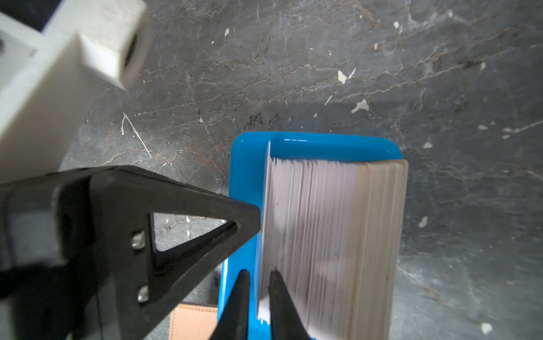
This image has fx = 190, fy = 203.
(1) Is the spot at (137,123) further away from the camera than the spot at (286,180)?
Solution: Yes
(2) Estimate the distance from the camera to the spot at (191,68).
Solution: 0.191 meters
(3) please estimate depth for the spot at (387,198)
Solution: 0.086 meters
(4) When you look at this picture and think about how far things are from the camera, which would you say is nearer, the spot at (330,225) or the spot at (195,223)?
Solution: The spot at (330,225)
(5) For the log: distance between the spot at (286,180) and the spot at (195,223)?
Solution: 0.128 meters
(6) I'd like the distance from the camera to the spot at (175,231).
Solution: 0.199 meters
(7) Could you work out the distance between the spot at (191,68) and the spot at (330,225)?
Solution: 0.187 meters
